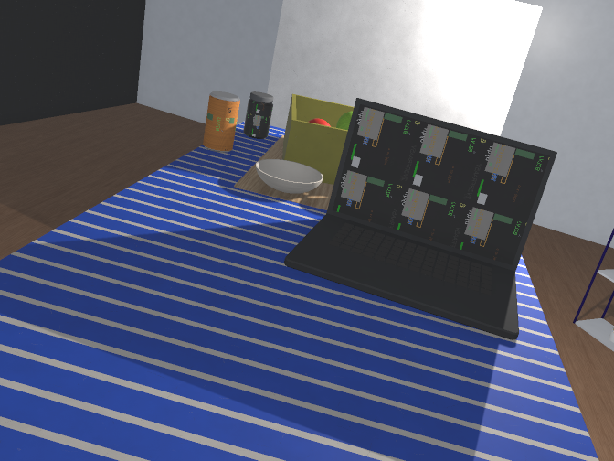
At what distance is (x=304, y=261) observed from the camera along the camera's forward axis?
85.1cm

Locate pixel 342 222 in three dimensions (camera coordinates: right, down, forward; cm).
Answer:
(6.2, -1.4, 102.3)

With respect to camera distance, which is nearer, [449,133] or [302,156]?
[449,133]

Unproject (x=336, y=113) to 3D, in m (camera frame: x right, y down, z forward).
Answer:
(0.076, -0.298, 1.481)

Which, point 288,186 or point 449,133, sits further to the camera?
point 288,186

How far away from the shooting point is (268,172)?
1189mm

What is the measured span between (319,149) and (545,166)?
0.47 metres

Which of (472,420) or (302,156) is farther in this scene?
(302,156)

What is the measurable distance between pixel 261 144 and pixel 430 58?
0.63m

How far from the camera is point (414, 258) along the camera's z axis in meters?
0.94

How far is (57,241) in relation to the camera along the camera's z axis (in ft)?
2.57

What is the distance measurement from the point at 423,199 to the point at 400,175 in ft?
0.19

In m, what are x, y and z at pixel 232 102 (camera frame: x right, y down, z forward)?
(-0.160, -0.274, 1.259)

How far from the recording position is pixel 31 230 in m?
2.43

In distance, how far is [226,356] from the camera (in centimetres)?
62.7

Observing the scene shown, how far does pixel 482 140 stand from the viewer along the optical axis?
952 millimetres

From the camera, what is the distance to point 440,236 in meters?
1.00

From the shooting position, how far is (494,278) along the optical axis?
931 millimetres

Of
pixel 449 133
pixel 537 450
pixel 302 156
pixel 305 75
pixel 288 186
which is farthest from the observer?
pixel 305 75

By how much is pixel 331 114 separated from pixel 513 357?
2.943ft

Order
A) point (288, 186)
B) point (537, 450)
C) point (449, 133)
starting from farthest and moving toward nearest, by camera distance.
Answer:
1. point (288, 186)
2. point (449, 133)
3. point (537, 450)

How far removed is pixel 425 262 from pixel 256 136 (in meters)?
0.68

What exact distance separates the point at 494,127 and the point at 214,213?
3.551 feet
